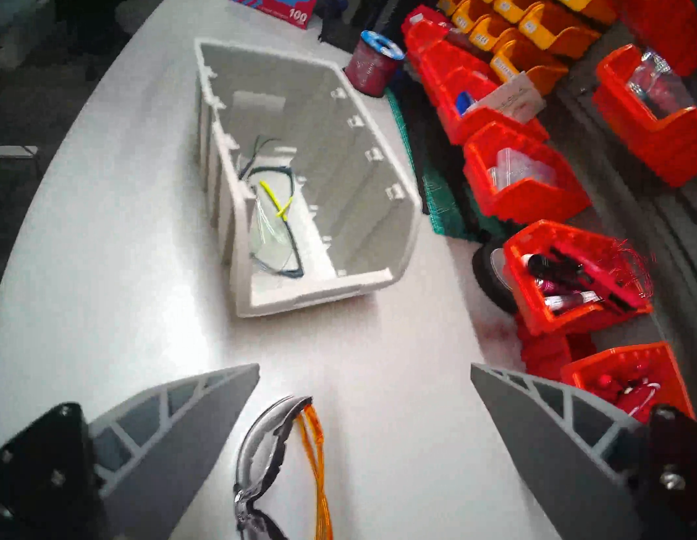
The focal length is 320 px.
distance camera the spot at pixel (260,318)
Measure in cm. 28.2 cm
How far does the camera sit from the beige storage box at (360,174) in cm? 30.2 cm
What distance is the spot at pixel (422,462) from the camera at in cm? 27.0 cm
